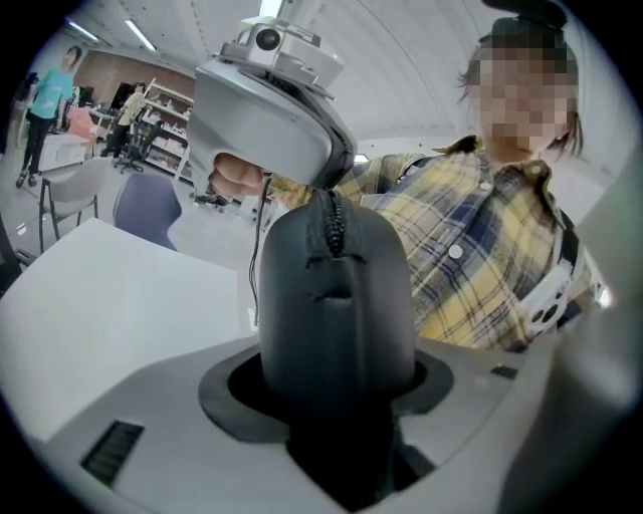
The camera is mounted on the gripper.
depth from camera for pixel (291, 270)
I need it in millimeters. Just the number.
60
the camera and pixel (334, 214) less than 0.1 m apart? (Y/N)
Y
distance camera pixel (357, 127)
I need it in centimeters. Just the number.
233.4
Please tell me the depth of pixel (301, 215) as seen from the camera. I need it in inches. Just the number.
2.8
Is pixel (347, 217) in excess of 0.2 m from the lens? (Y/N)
N
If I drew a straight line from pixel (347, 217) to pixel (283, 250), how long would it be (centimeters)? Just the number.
3.2
